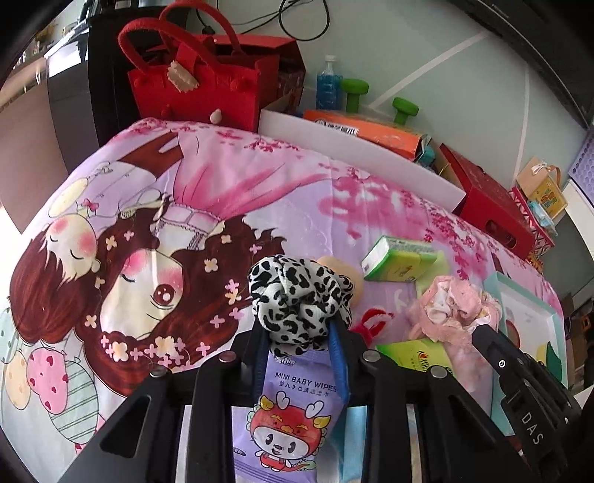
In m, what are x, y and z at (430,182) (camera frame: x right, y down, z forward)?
(0.243, -0.132, 0.345)

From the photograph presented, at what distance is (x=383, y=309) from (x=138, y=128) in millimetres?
439

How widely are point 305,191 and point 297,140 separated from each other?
0.151 meters

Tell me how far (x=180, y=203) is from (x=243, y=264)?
102 mm

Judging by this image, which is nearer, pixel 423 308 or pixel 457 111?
pixel 423 308

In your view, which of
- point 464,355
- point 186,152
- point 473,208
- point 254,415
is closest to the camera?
point 254,415

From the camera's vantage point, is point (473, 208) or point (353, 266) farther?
point (473, 208)

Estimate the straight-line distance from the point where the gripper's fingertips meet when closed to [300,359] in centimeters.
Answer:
3.2

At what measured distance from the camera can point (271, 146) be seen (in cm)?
32.3

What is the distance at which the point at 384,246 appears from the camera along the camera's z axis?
18.7 centimetres

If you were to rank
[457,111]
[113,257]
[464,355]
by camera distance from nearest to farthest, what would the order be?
[464,355], [113,257], [457,111]

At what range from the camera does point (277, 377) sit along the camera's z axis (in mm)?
130

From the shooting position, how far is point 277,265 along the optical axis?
11.0 centimetres

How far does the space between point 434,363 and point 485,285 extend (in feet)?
0.703

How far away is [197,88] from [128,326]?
1.268 feet

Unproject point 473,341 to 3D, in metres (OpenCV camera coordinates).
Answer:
(0.131, 0.063, 0.122)

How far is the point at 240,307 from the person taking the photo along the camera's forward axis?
169 mm

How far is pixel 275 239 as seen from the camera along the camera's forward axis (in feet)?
0.709

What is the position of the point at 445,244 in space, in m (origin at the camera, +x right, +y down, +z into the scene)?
(0.217, -0.016, 0.280)

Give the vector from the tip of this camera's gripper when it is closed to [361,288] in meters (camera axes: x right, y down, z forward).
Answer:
(0.058, -0.006, 0.064)

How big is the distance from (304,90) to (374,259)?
0.581m

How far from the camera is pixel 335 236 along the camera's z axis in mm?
234

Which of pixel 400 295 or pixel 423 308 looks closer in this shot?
pixel 423 308

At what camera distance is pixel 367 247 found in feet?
0.781

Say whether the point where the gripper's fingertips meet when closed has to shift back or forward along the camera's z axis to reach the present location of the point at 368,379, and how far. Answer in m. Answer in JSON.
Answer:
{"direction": "back", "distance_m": 0.062}

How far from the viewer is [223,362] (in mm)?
72

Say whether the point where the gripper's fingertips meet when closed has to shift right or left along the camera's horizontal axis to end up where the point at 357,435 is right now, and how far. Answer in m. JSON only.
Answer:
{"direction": "right", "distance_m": 0.038}
